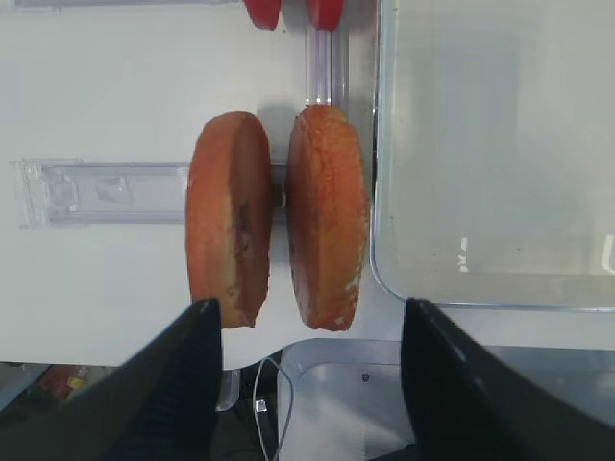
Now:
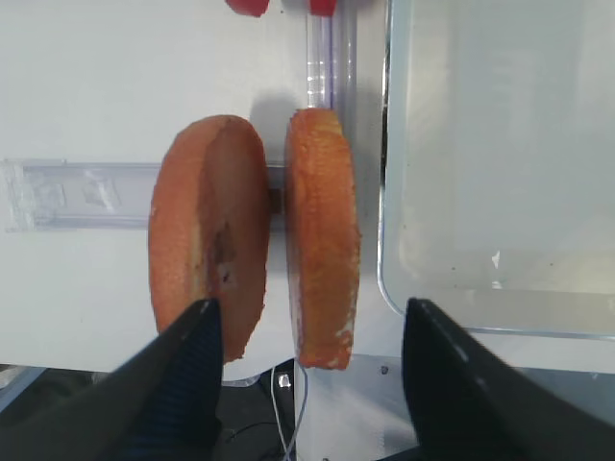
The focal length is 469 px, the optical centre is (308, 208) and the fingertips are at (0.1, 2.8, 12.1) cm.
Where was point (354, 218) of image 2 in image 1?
[361, 185]
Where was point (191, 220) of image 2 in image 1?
[224, 190]
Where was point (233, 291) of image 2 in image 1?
[251, 260]
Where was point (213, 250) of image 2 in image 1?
[239, 219]
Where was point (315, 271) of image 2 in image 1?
[330, 228]
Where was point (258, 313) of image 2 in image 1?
[265, 293]
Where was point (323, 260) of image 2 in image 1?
[337, 219]
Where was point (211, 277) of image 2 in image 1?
[238, 241]
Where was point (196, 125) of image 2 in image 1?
[221, 117]
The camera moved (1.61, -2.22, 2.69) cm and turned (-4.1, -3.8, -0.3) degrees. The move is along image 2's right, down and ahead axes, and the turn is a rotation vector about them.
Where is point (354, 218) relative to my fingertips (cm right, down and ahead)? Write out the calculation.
In image 1: (361, 185)
Lens distortion: small
With the camera's turn undone = (361, 185) rotated by (4.1, 3.8, 0.3) degrees = (393, 151)
Shift in y = 151 - 218 = -67 px
Pixels from centre = 151 - 208 = -57 px
Depth = (focal length * move down - pixels from centre * move ahead) / shift = (469 * (-2.22) - (-57) * 2.69) / (-67) = (-1041.18 - (-153.33)) / (-67) = -887.85 / (-67) = 13.3 cm
Right of the camera = (x - centre x) * depth / focal length = (354 - 308) * 13.3 / 469 = 1.3 cm
Down from the camera = (y - centre y) * depth / focal length = (218 - 208) * 13.3 / 469 = 0.3 cm
From the fingertips = (right, down, depth) - fingertips = (1.3, 0.3, 13.3) - (0.1, 2.8, 12.1) = (1.2, -2.5, 1.2) cm
Would closing now pinch that exact spot? no
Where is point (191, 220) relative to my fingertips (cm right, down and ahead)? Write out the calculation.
In image 1: (224, 190)
Lens distortion: small
With the camera's turn undone = (224, 190) rotated by (4.1, 3.8, 0.3) degrees = (256, 156)
Shift in x = 256 - 191 = 65 px
Pixels from centre = 256 - 308 = -52 px
Depth = (focal length * move right - pixels from centre * move ahead) / shift = (469 * 1.61 - (-52) * 2.69) / 65 = (755.09 - (-139.88)) / 65 = 894.97 / 65 = 13.8 cm
Right of the camera = (x - centre x) * depth / focal length = (191 - 308) * 13.8 / 469 = -3.4 cm
Down from the camera = (y - centre y) * depth / focal length = (220 - 208) * 13.8 / 469 = 0.4 cm
From the fingertips = (right, down, depth) - fingertips = (-3.4, 0.4, 13.8) - (0.1, 2.8, 12.1) = (-3.5, -2.4, 1.7) cm
Would closing now pinch that exact spot? no
